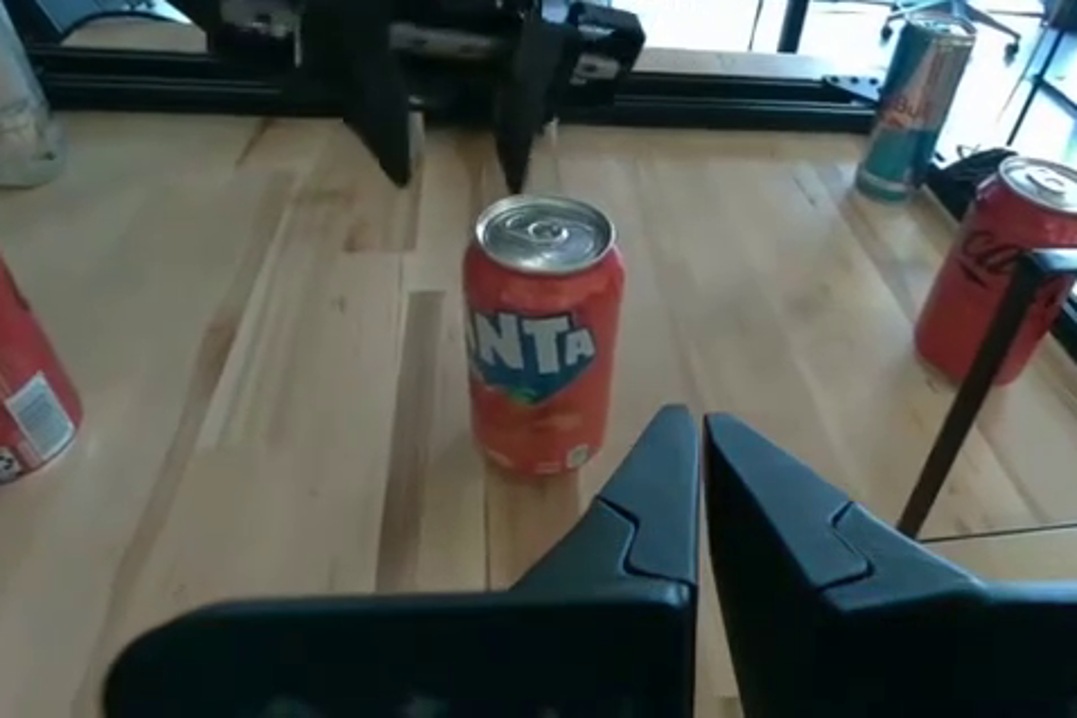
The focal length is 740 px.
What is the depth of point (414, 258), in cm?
46.2
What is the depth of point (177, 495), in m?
0.317
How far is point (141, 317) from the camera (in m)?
0.394
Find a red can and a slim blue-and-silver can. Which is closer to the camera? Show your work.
Red can: pixel (545, 274), depth ≈ 26.0 cm
Slim blue-and-silver can: pixel (935, 41), depth ≈ 50.7 cm
Compare the depths: 26.0 < 50.7
Closer to the camera: red can
